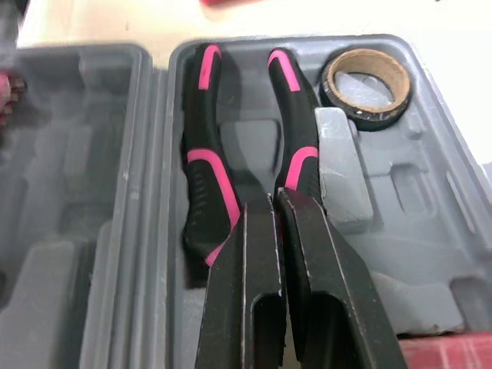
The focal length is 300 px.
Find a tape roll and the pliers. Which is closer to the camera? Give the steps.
Tape roll: at (374, 63), depth: about 14.1 cm
Pliers: at (238, 238), depth: about 7.1 cm
Depths: 7.1 < 14.1
Closer to the camera: pliers
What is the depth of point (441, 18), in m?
0.183
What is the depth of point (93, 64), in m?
0.134
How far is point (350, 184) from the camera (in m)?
0.117
